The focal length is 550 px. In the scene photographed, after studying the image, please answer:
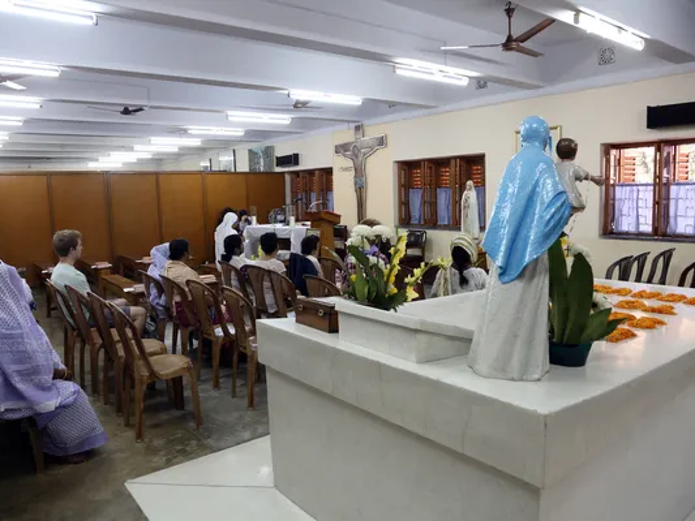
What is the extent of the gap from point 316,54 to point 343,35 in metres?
2.01

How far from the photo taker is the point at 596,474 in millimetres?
1493

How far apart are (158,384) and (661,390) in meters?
3.60

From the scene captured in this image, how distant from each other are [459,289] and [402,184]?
5.95 m

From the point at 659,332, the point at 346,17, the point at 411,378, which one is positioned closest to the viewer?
the point at 411,378

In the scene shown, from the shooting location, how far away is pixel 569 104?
6659 mm

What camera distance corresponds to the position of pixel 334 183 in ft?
34.7

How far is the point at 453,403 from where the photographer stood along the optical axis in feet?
4.87

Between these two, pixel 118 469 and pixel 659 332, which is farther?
pixel 118 469

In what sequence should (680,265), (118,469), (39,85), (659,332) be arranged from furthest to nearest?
1. (39,85)
2. (680,265)
3. (118,469)
4. (659,332)

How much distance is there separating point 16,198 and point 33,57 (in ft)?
15.4

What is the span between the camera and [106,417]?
363 cm

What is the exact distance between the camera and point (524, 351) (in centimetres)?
152

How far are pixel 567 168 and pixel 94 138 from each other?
42.2ft

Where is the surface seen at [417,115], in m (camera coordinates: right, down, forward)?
(1.13, -2.32, 8.79)

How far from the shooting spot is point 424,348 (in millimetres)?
1686

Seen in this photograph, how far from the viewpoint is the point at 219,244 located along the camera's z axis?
397 inches

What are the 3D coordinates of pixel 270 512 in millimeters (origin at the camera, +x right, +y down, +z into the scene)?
(-305, 1002, 2201)

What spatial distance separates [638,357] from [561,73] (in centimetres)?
588

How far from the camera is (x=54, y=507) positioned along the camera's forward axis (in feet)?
8.41

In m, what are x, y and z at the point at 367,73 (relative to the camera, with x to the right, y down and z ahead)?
(0.26, -2.52, 7.42)

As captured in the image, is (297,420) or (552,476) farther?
(297,420)

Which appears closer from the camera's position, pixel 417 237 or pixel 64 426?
pixel 64 426
